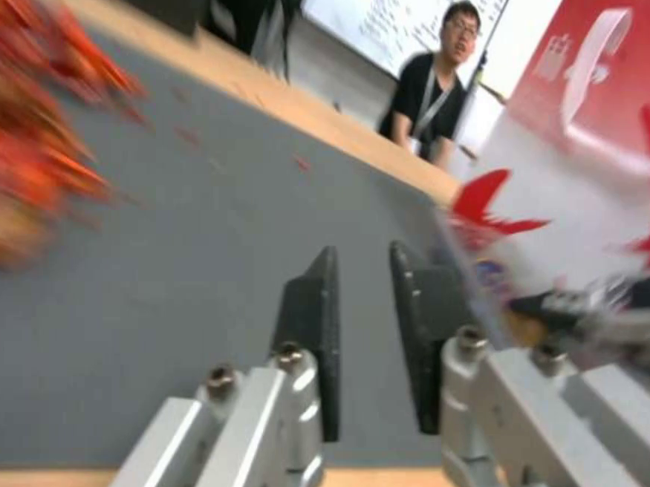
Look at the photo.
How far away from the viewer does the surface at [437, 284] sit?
Approx. 11.5 centimetres
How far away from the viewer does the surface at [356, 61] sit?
Approx. 278.5 centimetres
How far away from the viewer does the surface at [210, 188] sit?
Approx. 26.8 centimetres
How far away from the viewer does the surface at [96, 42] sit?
Approx. 36.5 centimetres
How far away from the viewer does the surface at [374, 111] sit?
Approx. 299.8 centimetres
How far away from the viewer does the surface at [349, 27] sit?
Approx. 251.1 centimetres
